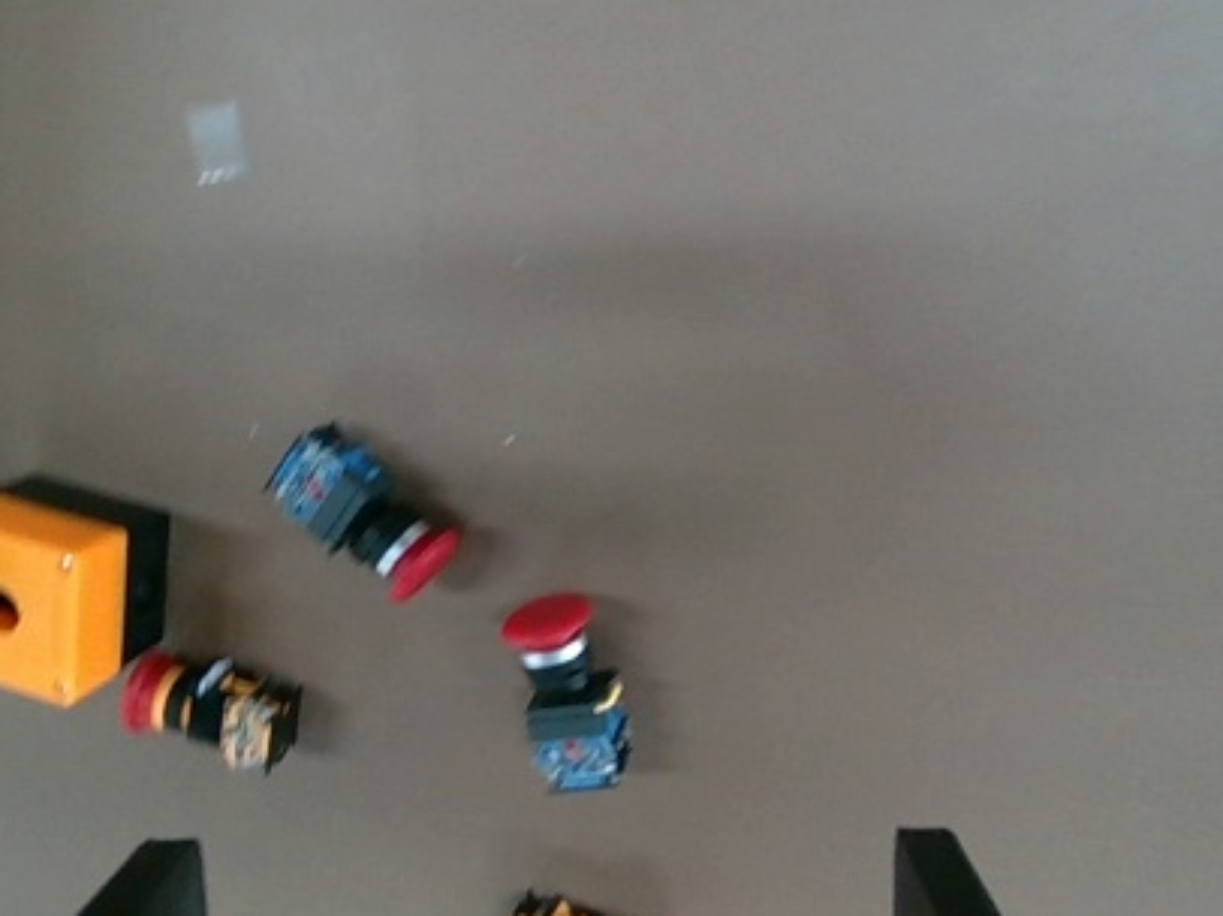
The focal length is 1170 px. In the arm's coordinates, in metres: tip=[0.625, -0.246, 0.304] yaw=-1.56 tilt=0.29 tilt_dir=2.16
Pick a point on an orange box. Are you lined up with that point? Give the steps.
Orange box: pixel (22, 577)
Spot straight below the gripper: (795, 383)
Gap right in the picture ≈ -0.320 m
Gap up in the picture ≈ -0.080 m
Picture right, in the arm's axes = (cos(yaw), sin(yaw)) = (cos(-1.56), sin(-1.56)) = (0.011, -1.000)
Picture up, in the arm's axes = (-sin(yaw), cos(yaw)) = (1.000, 0.011)
Move = gap right * picture right + gap up * picture up = -0.320 * (0.011, -1.000) + (-0.080) * (1.000, 0.011) = (-0.084, 0.319) m
Target = tip + move = (0.625, -0.246) + (-0.084, 0.319) = (0.541, 0.073) m
Length of the move = sqrt((-0.084)^2 + 0.319^2) = 0.330 m
Lined up (within 0.02 m)? 0.330 >= 0.02, so no
